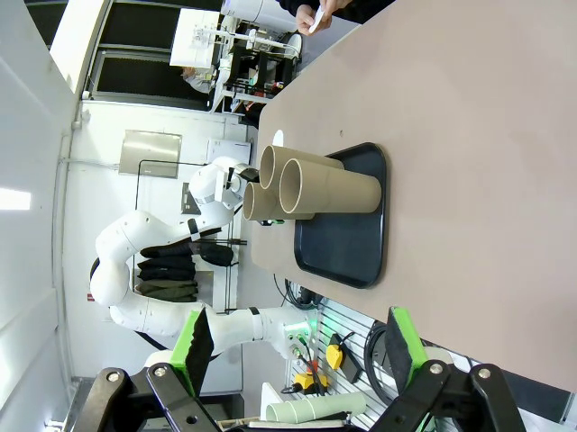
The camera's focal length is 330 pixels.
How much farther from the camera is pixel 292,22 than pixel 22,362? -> 2.4 feet.
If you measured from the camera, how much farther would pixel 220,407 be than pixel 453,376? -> 15.9 feet.
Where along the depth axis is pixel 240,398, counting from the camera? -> 14.7 feet.
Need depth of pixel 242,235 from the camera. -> 14.7 feet.
